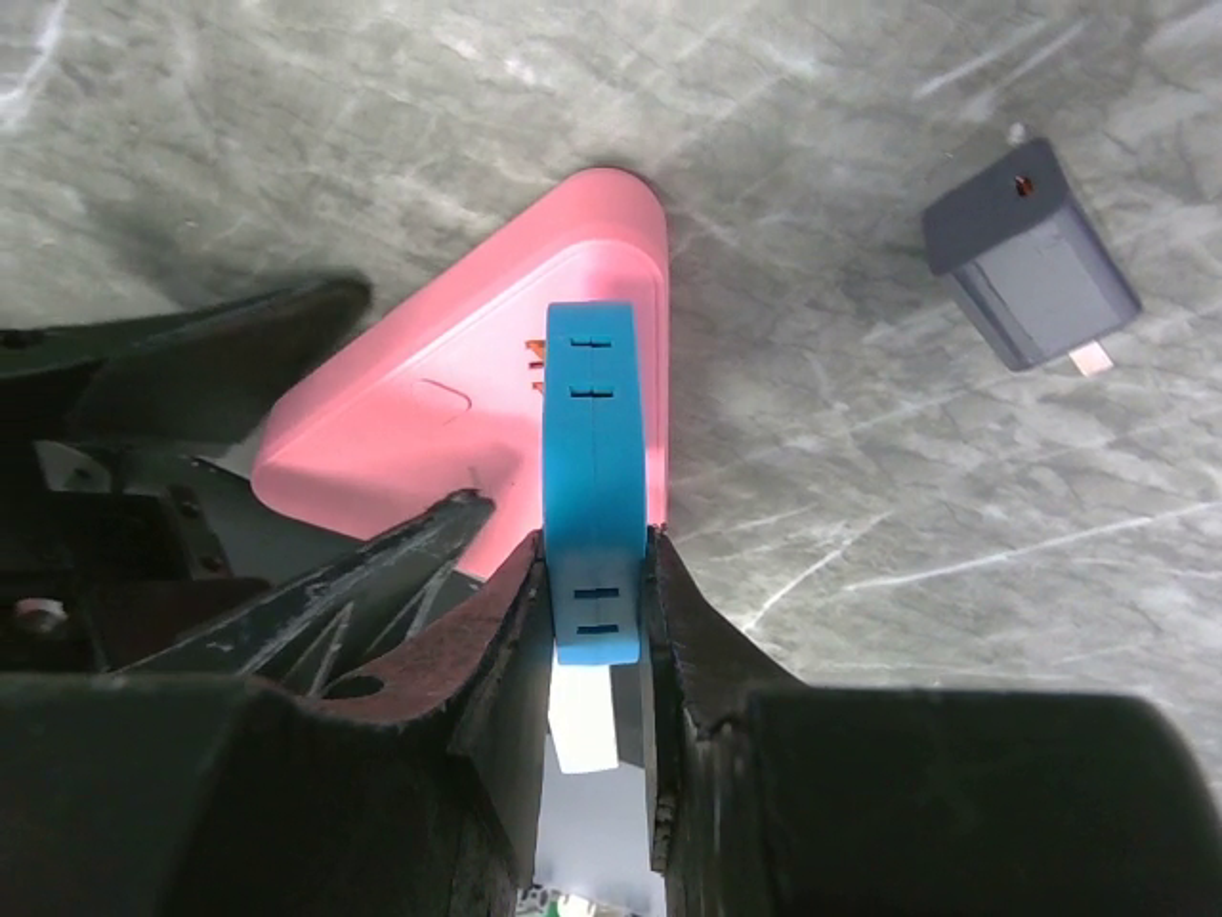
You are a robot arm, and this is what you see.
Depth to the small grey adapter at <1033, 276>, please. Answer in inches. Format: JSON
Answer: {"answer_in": 5.7}
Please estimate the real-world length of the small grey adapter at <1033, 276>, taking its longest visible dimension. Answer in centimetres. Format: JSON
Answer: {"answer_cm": 5.1}
